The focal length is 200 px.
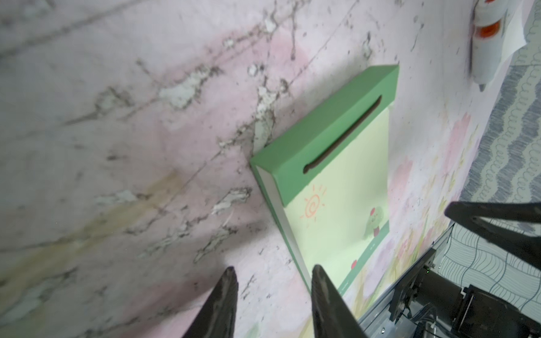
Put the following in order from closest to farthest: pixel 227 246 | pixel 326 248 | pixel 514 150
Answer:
pixel 227 246, pixel 326 248, pixel 514 150

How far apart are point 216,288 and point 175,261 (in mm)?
19

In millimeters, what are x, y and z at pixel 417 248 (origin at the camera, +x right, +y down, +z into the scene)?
(265, 134, 368)

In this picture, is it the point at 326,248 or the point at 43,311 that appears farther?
the point at 326,248

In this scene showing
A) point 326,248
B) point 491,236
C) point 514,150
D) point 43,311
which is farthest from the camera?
point 514,150

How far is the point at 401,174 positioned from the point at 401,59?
113 mm

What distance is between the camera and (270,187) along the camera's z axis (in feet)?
0.281

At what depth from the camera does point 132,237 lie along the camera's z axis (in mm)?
70

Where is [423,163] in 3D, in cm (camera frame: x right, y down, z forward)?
(18.6, -0.6, 24.5)

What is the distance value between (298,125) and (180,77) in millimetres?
52

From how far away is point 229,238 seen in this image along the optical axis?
3.77 inches

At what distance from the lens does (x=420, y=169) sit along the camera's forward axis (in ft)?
0.803

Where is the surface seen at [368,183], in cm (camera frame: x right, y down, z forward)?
(6.6, 0.9, 13.7)

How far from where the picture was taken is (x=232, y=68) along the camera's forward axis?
0.073 meters

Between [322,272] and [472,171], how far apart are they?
71.0 centimetres

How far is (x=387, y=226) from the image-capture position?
0.191m

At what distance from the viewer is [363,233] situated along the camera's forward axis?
156 millimetres

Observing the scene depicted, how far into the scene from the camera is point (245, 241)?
10.2 cm

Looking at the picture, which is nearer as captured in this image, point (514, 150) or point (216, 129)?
point (216, 129)

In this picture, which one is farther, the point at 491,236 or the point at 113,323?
the point at 491,236

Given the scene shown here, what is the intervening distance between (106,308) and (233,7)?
0.345 ft

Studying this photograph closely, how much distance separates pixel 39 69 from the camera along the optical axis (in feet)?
0.154

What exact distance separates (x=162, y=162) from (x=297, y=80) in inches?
2.53
